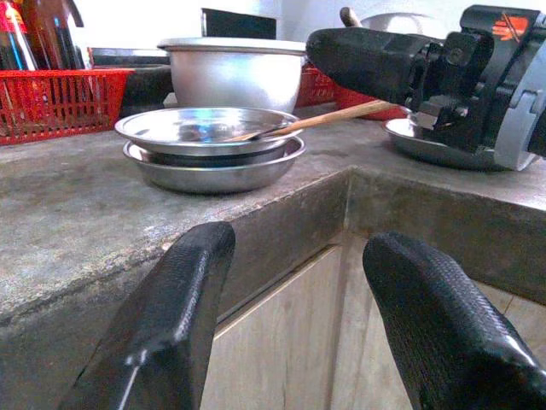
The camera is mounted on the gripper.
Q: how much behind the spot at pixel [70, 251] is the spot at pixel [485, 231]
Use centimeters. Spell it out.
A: Ten centimetres.
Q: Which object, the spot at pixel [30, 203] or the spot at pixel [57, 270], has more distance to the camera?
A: The spot at pixel [30, 203].
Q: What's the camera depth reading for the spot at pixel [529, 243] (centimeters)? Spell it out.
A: Twenty-eight centimetres.
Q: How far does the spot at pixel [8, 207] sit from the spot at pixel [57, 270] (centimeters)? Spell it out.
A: Eleven centimetres.
